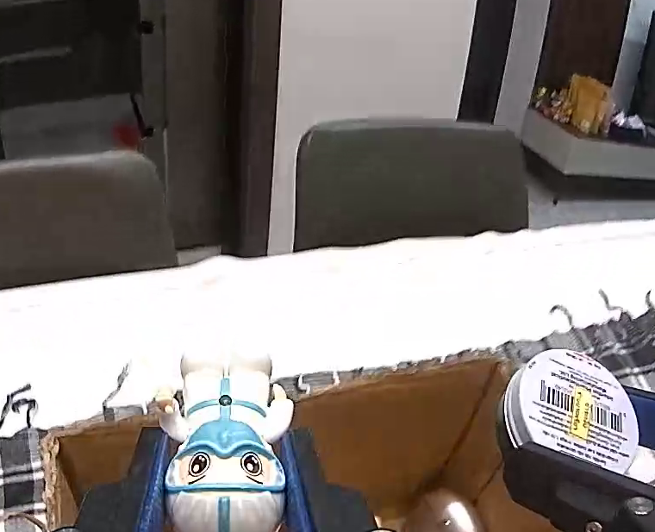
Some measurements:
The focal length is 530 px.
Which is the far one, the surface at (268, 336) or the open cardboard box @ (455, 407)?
the surface at (268, 336)
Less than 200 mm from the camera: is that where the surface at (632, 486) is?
yes
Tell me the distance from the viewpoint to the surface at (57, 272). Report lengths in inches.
about 19.8 in
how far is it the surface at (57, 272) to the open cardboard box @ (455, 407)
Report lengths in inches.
about 16.7 in
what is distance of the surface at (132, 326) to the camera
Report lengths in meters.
about 0.464 m
